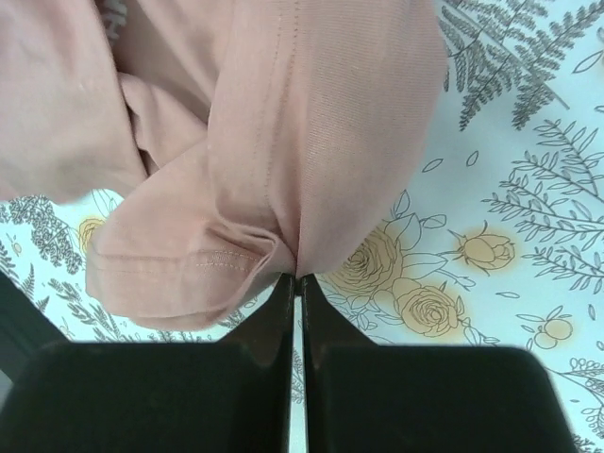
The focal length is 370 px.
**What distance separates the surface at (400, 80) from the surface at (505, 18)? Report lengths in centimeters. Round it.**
approx. 5 cm

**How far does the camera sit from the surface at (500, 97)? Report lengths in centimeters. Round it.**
approx. 13 cm

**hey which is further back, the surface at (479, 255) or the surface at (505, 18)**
the surface at (479, 255)

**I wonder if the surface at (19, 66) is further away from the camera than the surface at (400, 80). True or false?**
true

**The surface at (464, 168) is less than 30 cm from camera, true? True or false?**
true

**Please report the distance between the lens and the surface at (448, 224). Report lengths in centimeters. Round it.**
approx. 16 cm

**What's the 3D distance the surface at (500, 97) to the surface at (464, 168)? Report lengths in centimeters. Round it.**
approx. 3 cm

